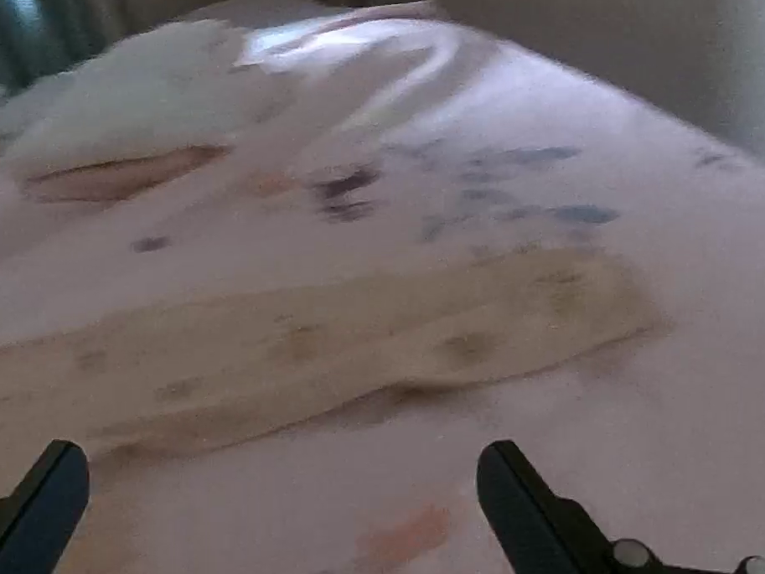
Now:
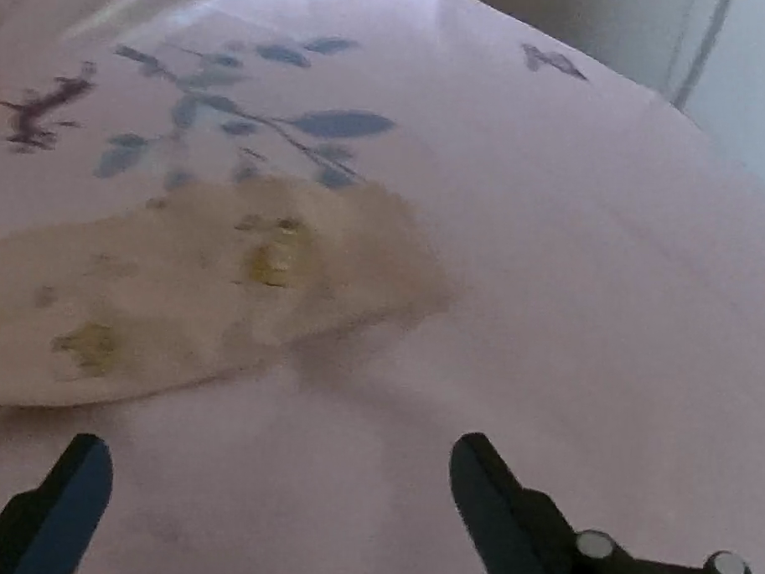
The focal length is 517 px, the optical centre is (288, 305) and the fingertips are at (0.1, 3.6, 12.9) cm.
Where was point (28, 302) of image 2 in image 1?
[391, 325]
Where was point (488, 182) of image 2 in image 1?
[684, 253]
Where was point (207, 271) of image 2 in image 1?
[523, 306]
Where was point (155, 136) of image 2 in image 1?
[454, 217]
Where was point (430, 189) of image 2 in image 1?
[649, 258]
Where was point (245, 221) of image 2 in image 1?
[544, 276]
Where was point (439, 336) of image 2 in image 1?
[665, 348]
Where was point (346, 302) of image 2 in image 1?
[610, 327]
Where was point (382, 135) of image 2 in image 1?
[612, 222]
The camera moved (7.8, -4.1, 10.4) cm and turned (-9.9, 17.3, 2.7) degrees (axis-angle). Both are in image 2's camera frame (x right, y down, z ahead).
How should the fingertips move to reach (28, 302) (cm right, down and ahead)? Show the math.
Match in image 1: (391, 325)
Lens distortion: too large to triangulate
Depth ≈ 19.8 cm
Right of the camera ≈ -10.9 cm
Down from the camera ≈ -0.1 cm
Offset = (right, down, depth) − fingertips = (-10.9, -0.1, 19.8) − (0.1, 3.6, 12.9) = (-11.0, -3.7, 6.9) cm
Is that point where the fingertips would close? no
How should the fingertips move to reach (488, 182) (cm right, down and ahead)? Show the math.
Match in image 1: (684, 253)
Lens distortion: too large to triangulate
Depth ≈ 22.5 cm
Right of the camera ≈ 9.4 cm
Down from the camera ≈ -5.8 cm
Offset = (right, down, depth) − fingertips = (9.4, -5.8, 22.5) − (0.1, 3.6, 12.9) = (9.3, -9.4, 9.6) cm
Is that point where the fingertips would close? no
